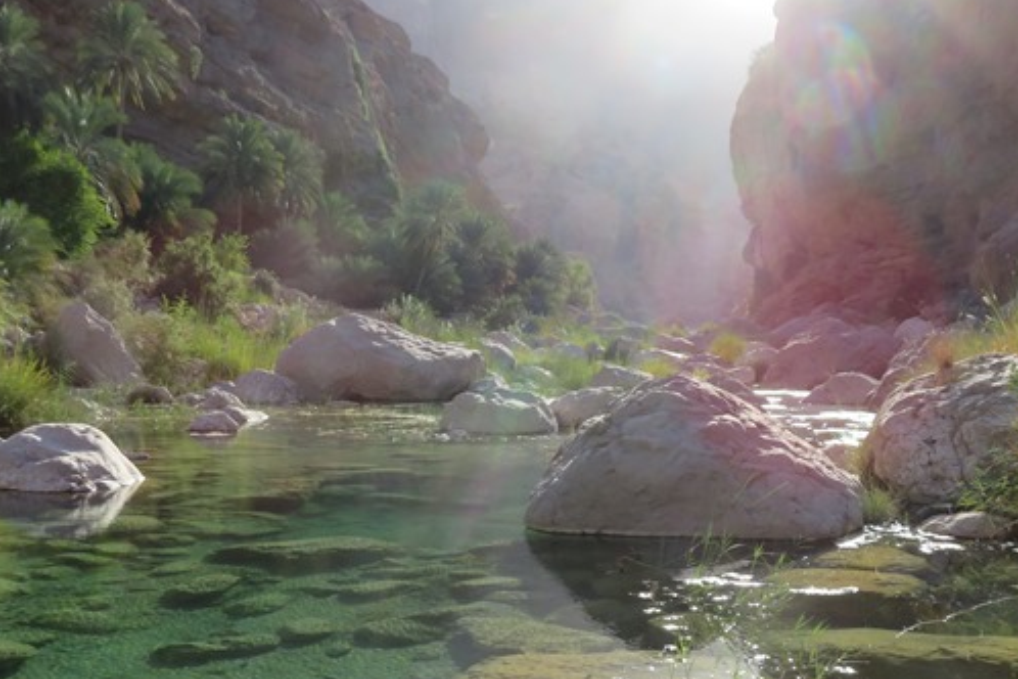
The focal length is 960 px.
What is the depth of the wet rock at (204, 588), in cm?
448.0
